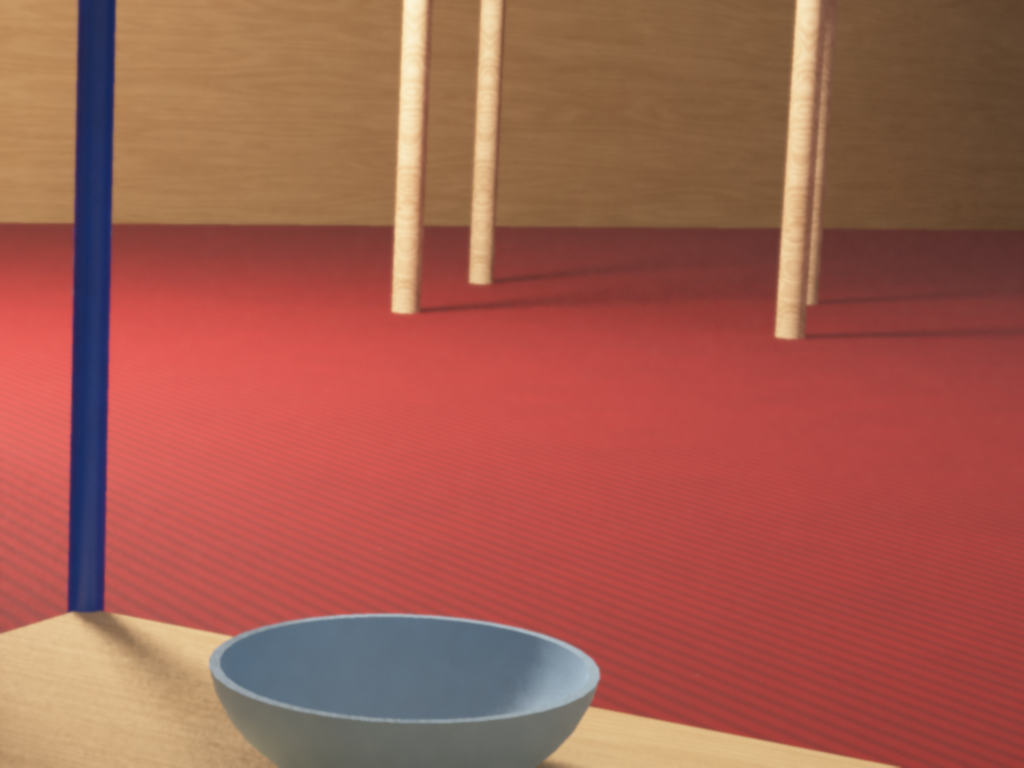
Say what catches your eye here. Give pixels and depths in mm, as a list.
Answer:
- bowl (402, 686): 608 mm

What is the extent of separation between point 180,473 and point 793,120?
3.167ft

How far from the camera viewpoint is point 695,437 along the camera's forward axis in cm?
129.0

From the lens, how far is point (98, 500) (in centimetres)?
72.4

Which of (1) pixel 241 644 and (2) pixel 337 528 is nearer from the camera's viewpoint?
(1) pixel 241 644

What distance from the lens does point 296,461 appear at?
3.730 ft

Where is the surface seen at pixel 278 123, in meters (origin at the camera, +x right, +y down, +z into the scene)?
(-0.380, -0.424, 3.248)

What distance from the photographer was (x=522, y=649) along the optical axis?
602 mm

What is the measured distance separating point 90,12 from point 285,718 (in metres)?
0.296

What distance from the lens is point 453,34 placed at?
341.3cm

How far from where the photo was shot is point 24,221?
3027mm

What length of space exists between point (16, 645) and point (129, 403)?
2.129 feet

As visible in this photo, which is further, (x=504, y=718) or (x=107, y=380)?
(x=107, y=380)

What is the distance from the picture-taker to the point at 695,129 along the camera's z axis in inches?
147.37

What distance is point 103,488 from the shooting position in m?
0.726

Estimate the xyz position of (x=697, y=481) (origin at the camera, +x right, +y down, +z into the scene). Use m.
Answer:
(0.105, 0.055, 1.134)

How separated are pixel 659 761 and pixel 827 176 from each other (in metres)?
3.449

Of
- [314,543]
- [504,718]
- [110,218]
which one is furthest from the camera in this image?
[314,543]
